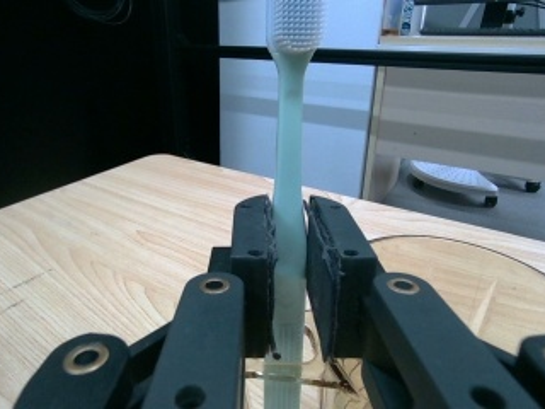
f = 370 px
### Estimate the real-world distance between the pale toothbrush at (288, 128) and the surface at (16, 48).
140.7 centimetres

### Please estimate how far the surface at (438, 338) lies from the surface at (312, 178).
161.2 centimetres

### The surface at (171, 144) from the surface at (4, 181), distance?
61.8 centimetres

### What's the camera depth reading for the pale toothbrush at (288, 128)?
9.9 centimetres

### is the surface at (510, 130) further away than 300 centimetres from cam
no

